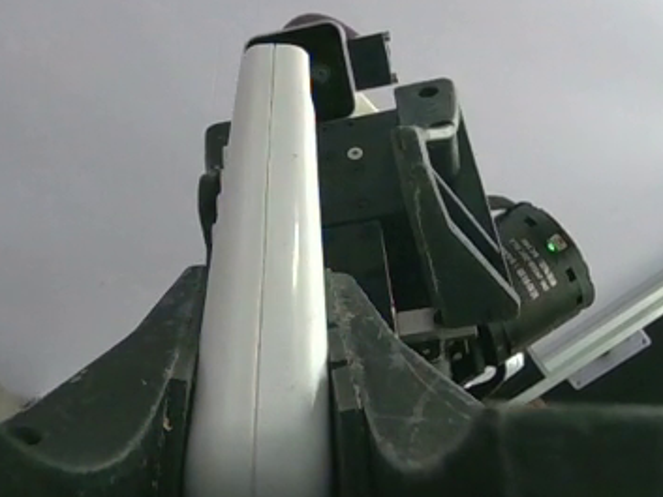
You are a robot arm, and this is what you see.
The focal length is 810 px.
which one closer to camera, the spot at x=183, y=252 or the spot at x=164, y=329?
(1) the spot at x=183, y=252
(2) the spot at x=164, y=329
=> 2
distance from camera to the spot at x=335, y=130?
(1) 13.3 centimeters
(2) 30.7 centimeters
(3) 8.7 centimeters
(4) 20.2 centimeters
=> 2
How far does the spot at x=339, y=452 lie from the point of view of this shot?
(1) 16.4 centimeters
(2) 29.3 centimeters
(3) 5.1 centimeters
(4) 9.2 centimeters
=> 4
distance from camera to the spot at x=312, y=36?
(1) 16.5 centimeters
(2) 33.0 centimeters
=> 2
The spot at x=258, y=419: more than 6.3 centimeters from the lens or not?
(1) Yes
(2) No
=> 1
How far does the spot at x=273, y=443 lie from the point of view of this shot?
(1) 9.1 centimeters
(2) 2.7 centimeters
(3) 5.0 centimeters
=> 1
